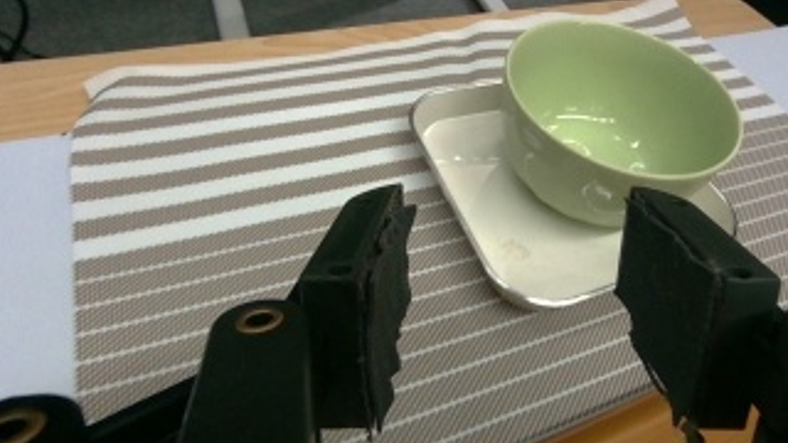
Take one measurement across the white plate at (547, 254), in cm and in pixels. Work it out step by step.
Physical size ≈ 14.7 cm
Opposite edges: (422, 96), (589, 297)
Apparent size = √((589 - 422)² + (297 - 96)²) = 261 px
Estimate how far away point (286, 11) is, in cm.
143.7
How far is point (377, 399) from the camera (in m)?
0.082
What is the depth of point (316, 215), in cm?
26.7
